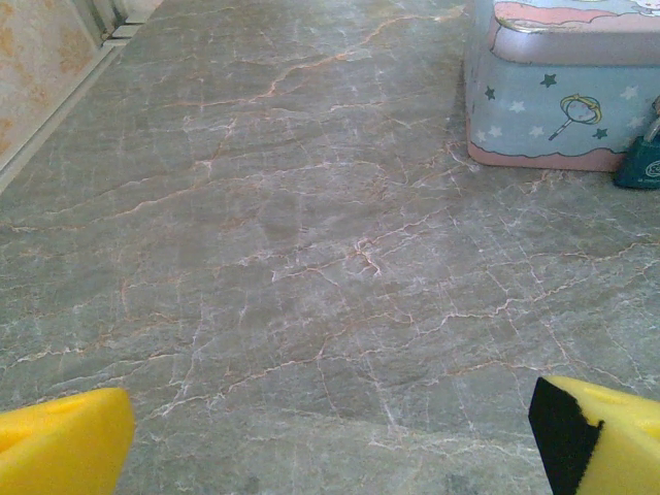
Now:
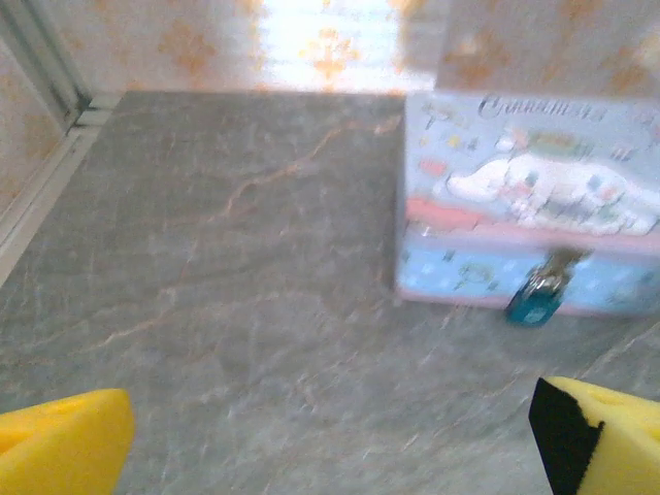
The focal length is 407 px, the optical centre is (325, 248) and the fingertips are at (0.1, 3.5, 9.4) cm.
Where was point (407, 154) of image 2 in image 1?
out of view
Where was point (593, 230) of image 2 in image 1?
out of view
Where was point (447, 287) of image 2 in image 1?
[540, 136]
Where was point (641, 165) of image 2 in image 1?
out of view
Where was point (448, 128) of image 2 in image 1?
out of view
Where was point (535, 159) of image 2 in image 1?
out of view
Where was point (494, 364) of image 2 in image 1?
[603, 228]
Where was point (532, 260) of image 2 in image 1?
out of view
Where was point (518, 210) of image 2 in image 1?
[649, 5]
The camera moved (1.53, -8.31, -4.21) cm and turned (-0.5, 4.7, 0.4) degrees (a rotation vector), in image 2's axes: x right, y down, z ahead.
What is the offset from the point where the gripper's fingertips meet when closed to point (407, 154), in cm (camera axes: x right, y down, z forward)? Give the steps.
In image 1: out of view, so can't triangulate
Depth ≈ 24.7 cm
Right of the camera = (x − centre x) × depth ÷ focal length = (407 − 325) × 24.7 ÷ 407 = 5.0 cm
Down from the camera = (y − centre y) × depth ÷ focal length = (154 − 248) × 24.7 ÷ 407 = -5.7 cm
From the fingertips = (right, down, depth) − fingertips = (5.0, -5.7, 24.7) − (0.1, 3.5, 9.4) = (4.9, -9.2, 15.3) cm
Would closing now pinch that exact spot? no
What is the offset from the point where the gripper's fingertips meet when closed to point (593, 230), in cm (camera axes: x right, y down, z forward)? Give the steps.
In image 1: out of view, so can't triangulate
Depth ≈ 21.2 cm
Right of the camera ≈ 14.2 cm
Down from the camera ≈ -1.0 cm
From the fingertips = (right, down, depth) − fingertips = (14.2, -1.0, 21.2) − (0.1, 3.5, 9.4) = (14.1, -4.5, 11.8) cm
Would closing now pinch that exact spot? no
